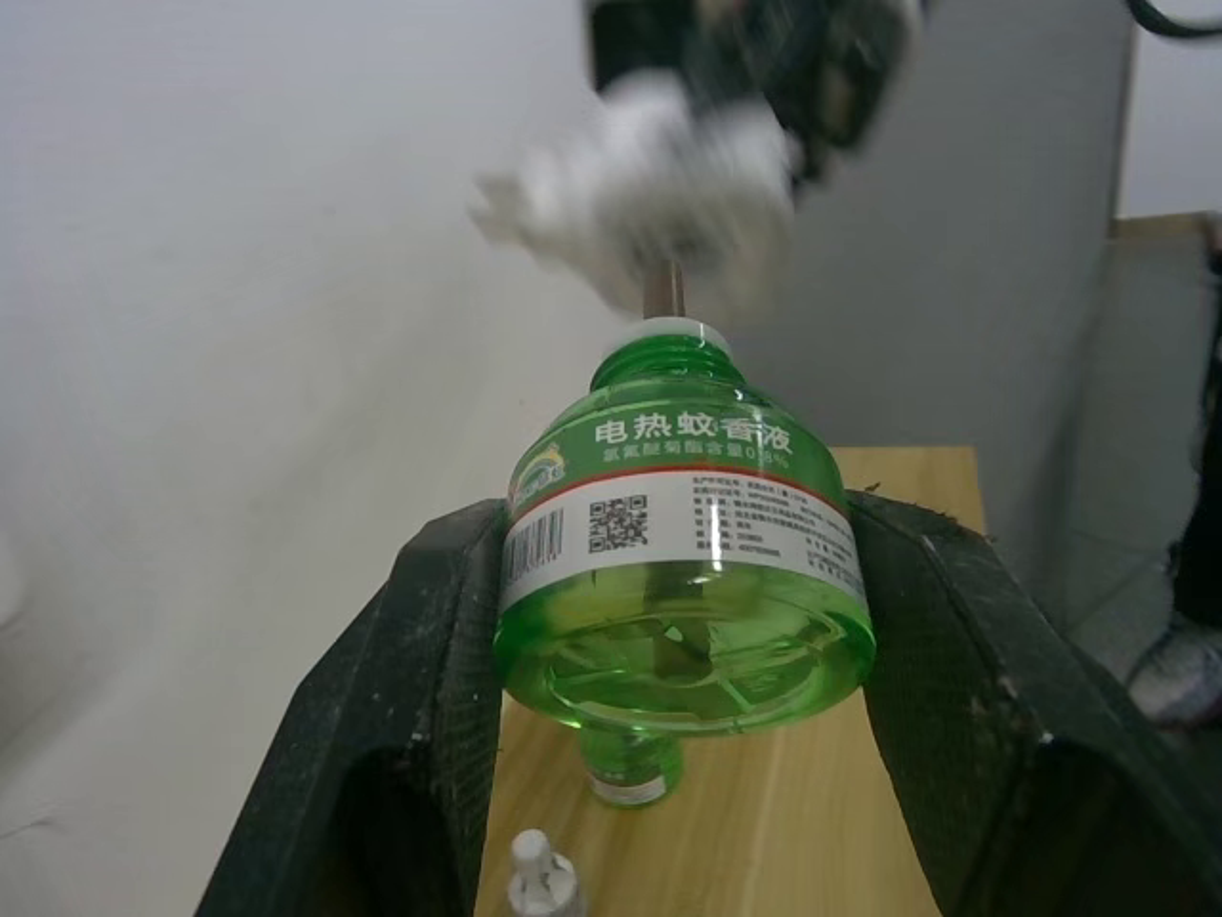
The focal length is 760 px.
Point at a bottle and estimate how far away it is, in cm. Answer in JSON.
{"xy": [684, 600], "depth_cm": 7.1}
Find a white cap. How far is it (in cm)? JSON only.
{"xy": [545, 889], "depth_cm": 29.9}
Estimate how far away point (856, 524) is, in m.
0.088
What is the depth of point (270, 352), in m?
0.359
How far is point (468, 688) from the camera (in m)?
0.070
